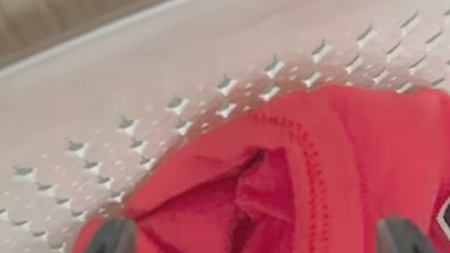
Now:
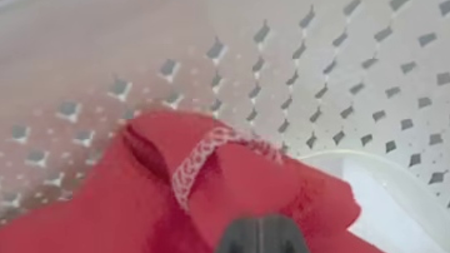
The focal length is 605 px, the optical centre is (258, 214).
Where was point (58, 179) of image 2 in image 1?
[153, 160]
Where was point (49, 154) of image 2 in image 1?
[150, 136]
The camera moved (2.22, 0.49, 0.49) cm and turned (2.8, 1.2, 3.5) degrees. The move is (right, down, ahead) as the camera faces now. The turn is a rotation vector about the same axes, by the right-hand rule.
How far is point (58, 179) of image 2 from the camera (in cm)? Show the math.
Same point in image 1: (153, 160)
Lens distortion: small
With the camera's turn undone = (153, 160) rotated by (-2.8, -1.2, -3.5) degrees = (138, 196)
Shift in x = 138 − 58 = 80 px
Pixels from centre = 138 − 258 = -120 px
Depth = (focal length × move right − pixels from centre × move ahead) / shift = (605 × 2.22 − (-120) × 0.49) / 80 = (1343.1 − (-58.8)) / 80 = 1401.9 / 80 = 17.5 cm
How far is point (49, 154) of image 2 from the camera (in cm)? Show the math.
Same point in image 1: (150, 136)
Lens distortion: small
With the camera's turn undone = (150, 136) rotated by (-2.8, -1.2, -3.5) degrees = (134, 173)
Shift in x = 134 − 49 = 85 px
Pixels from centre = 134 − 258 = -124 px
Depth = (focal length × move right − pixels from centre × move ahead) / shift = (605 × 2.22 − (-124) × 0.49) / 85 = (1343.1 − (-60.76)) / 85 = 1403.86 / 85 = 16.5 cm
